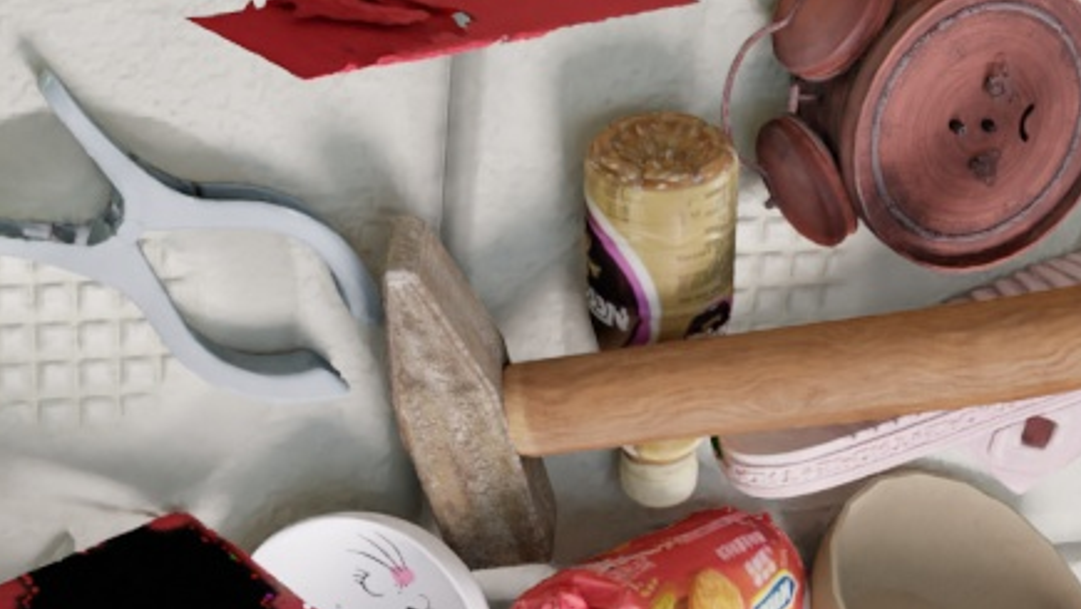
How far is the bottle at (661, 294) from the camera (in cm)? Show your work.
Endpoints: (661, 108), (661, 509)
Real span ≈ 16.1 cm
Span in pixels = 509 - 108 = 401 px
Focal length ≈ 2280 px
Distance = focal length * real span / span in pixels = 2280 * 16.1 / 401 = 91.5 cm
